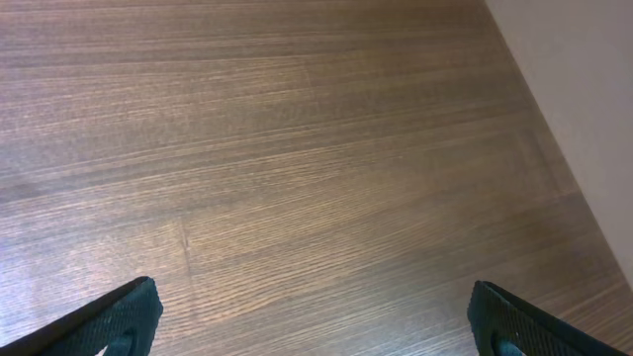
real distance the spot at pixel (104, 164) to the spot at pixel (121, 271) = 9.9 centimetres
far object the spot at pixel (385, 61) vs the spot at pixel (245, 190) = The spot at pixel (385, 61)
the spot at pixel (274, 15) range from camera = 38.6 centimetres
